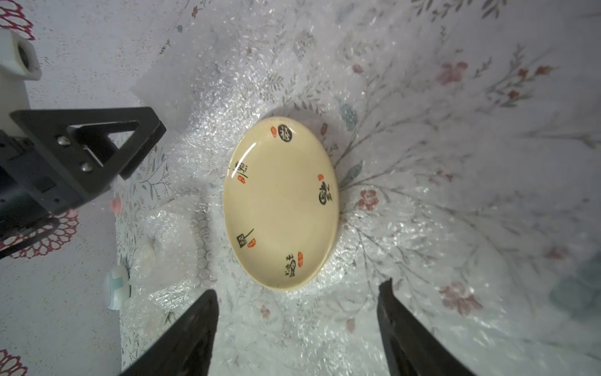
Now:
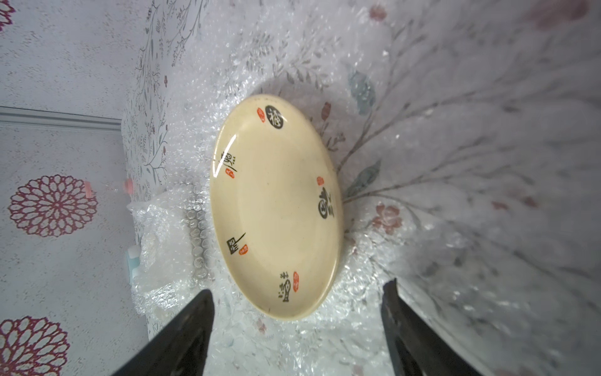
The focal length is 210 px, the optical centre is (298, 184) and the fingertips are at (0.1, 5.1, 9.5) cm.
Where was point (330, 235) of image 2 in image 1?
[329, 217]
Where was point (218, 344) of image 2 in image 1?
[222, 341]
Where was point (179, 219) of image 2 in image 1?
[188, 221]
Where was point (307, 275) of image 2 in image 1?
[310, 252]
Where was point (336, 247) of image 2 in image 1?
[333, 225]
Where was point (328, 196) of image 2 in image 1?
[327, 187]
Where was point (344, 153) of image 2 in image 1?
[338, 157]
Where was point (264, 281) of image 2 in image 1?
[272, 265]
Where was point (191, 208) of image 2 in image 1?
[200, 211]
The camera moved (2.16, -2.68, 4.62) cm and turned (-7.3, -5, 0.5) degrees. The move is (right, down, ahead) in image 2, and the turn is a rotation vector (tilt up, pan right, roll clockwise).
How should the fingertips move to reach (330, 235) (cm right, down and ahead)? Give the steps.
Same point in image 1: (329, 217)
Lens distortion: small
Corrected for the turn = (329, 217) rotated by (7.3, 5, -0.5) degrees = (348, 190)
Shift in y = 190 − 235 = -45 px
Pixels from centre = 190 − 184 = 6 px
Depth = (focal length × move down − pixels from centre × move ahead) / shift = (210 × (-2.68) − 6 × 4.62) / (-45) = (-562.8 − 27.72) / (-45) = -590.52 / (-45) = 13.1 cm
Right of the camera ≈ 2.0 cm
Down from the camera ≈ 3.0 cm
Offset = (right, down, depth) − fingertips = (2.0, 3.0, 13.1) − (0.1, 5.1, 9.5) = (1.9, -2.1, 3.6) cm
Is that point where the fingertips would close? no
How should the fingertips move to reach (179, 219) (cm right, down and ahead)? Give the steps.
Same point in image 1: (188, 221)
Lens distortion: small
Corrected for the turn = (188, 221) rotated by (7.3, 5, -0.5) degrees = (212, 194)
Shift in x = 212 − 179 = 33 px
Pixels from centre = 212 − 298 = -86 px
Depth = (focal length × move right − pixels from centre × move ahead) / shift = (210 × 2.16 − (-86) × 4.62) / 33 = (453.6 − (-397.32)) / 33 = 850.92 / 33 = 25.8 cm
Right of the camera ≈ -14.6 cm
Down from the camera ≈ 4.1 cm
Offset = (right, down, depth) − fingertips = (-14.6, 4.1, 25.8) − (0.1, 5.1, 9.5) = (-14.7, -1.0, 16.3) cm
Is that point where the fingertips would close? no
